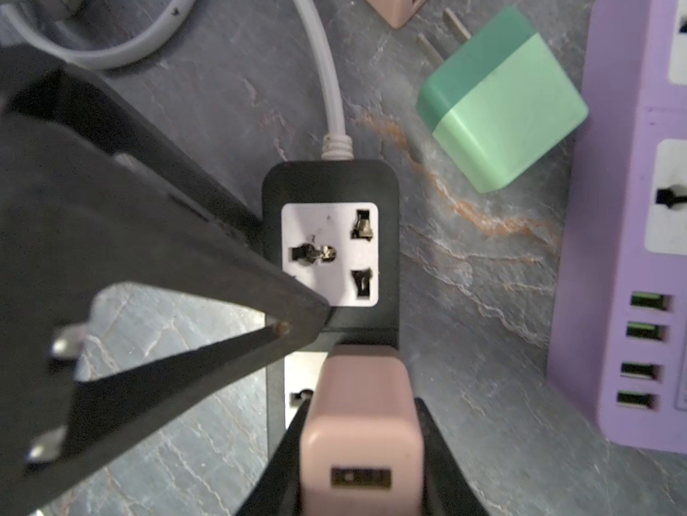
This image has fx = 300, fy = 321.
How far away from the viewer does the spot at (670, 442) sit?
approximately 10 cm
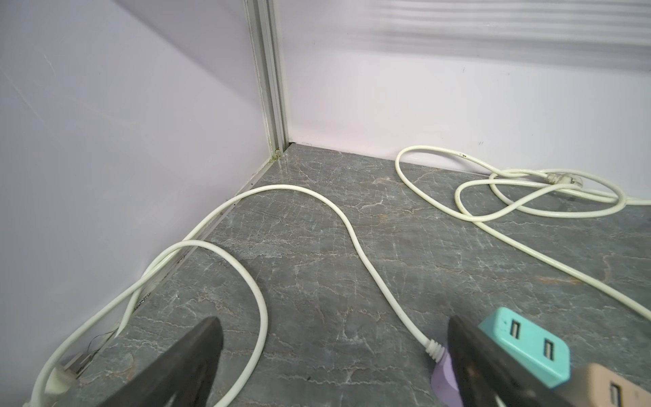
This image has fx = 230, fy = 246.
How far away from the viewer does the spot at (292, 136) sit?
approximately 52 cm
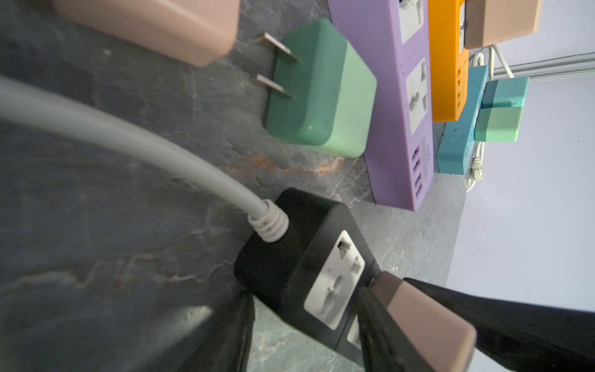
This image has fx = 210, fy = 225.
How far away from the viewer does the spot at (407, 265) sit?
approximately 27 cm
